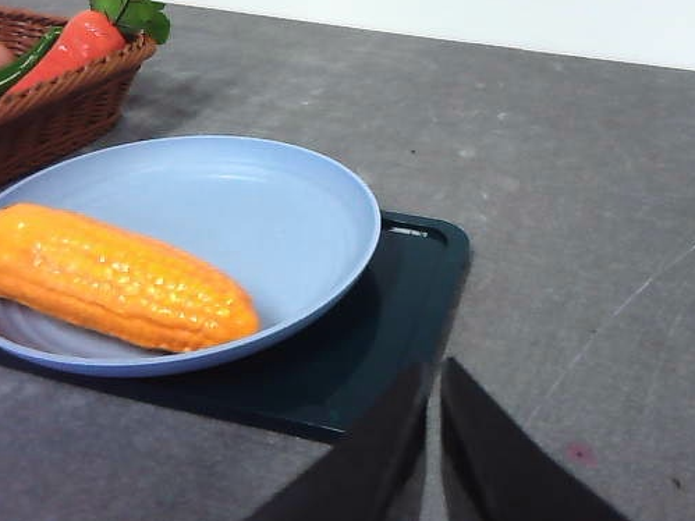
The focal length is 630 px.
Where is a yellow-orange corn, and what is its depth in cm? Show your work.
Position in the image: (112, 277)
Endpoints: (98, 334), (132, 233)
Span in the image = √((132 − 98)² + (334 − 233)²) = 107 px
Physical span ≈ 4.5 cm
Distance from the camera = focal length × physical span ÷ span in the image = 630 × 4.5 ÷ 107 = 26.5 cm
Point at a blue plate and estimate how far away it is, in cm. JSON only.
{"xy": [252, 194], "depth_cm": 38.6}
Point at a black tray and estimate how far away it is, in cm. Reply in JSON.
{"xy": [378, 355], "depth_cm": 28.4}
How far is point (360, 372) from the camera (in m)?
0.274
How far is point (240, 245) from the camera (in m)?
0.347
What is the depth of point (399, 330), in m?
0.299
